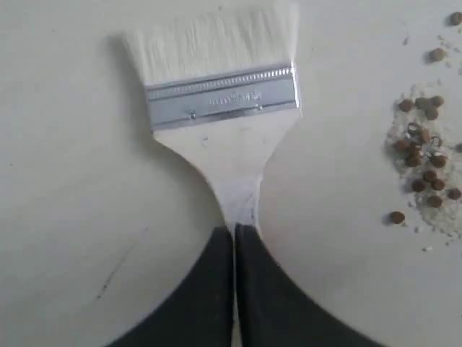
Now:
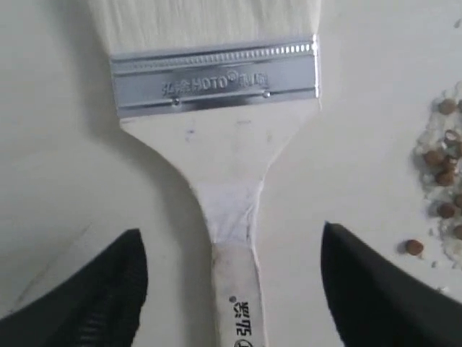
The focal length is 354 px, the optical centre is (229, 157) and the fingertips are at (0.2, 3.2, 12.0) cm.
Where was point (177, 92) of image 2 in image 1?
[194, 110]
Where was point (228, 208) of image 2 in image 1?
[236, 196]
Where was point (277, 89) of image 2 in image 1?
[267, 102]
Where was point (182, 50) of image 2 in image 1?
[196, 78]
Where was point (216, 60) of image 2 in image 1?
[221, 84]
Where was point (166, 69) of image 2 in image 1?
[185, 93]
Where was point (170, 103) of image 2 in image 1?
[189, 117]
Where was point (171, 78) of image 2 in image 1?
[189, 99]
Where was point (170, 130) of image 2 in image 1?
[189, 138]
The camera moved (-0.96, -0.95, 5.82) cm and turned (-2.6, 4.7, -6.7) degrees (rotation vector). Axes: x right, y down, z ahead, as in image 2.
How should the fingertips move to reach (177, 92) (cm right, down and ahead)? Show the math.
In image 1: (194, 110)
Lens distortion: small
With the camera's turn undone = (194, 110) rotated by (2.6, -4.7, 6.7) degrees = (171, 87)
Shift in x = 171 - 177 = -6 px, too small to triangulate
Depth ≈ 16.3 cm
Right of the camera = (x - centre x) × depth / focal length = (177 - 229) × 16.3 / 354 = -2.4 cm
Down from the camera = (y - centre y) × depth / focal length = (92 - 157) × 16.3 / 354 = -3.0 cm
From the fingertips = (right, down, depth) - fingertips = (-2.4, -3.0, 16.3) - (0.2, 3.2, 12.0) = (-2.6, -6.2, 4.3) cm
Would closing now pinch that exact spot? no
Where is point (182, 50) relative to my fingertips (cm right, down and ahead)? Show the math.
In image 1: (196, 78)
Lens distortion: small
With the camera's turn undone = (196, 78) rotated by (2.6, -4.7, 6.7) degrees = (177, 55)
Shift in x = 177 - 182 = -5 px, too small to triangulate
Depth ≈ 16.2 cm
Right of the camera = (x - centre x) × depth / focal length = (182 - 229) × 16.2 / 354 = -2.2 cm
Down from the camera = (y - centre y) × depth / focal length = (50 - 157) × 16.2 / 354 = -4.9 cm
From the fingertips = (right, down, depth) - fingertips = (-2.2, -4.9, 16.2) - (0.2, 3.2, 12.0) = (-2.4, -8.1, 4.2) cm
Would closing now pinch that exact spot? no
